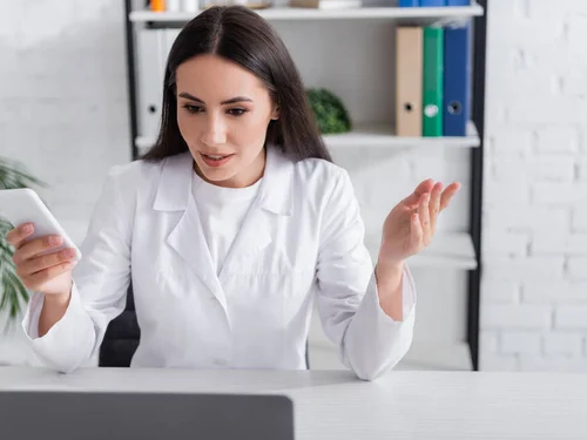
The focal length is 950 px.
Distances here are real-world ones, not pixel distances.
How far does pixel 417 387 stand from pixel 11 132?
177 centimetres

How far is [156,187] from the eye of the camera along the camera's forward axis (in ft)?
5.41

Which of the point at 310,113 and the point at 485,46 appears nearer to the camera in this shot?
the point at 310,113

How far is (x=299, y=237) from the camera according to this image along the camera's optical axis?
1613 mm

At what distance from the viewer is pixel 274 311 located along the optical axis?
5.28ft

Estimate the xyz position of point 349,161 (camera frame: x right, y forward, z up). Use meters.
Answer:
(0.16, 2.77, 0.17)

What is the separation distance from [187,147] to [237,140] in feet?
0.74

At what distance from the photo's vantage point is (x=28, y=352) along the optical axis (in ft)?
9.67

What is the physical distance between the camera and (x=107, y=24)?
105 inches

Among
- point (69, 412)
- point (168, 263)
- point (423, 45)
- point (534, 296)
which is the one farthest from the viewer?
point (534, 296)

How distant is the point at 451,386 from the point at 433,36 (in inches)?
47.5

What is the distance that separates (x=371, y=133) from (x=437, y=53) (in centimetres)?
30

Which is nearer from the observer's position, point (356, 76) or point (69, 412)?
point (69, 412)

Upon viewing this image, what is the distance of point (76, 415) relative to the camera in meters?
0.96

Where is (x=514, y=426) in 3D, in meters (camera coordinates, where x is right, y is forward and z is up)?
(0.29, 1.26, -0.27)

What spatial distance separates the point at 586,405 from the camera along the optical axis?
1.33 m

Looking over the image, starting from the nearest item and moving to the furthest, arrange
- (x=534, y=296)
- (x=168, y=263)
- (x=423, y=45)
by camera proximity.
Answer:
(x=168, y=263)
(x=423, y=45)
(x=534, y=296)

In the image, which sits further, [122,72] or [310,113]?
[122,72]

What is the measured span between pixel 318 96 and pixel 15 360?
1275mm

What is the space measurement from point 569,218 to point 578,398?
1.49m

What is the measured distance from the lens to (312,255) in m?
1.62

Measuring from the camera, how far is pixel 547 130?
2701 millimetres

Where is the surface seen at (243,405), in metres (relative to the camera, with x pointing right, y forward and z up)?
(-0.05, 0.95, -0.19)
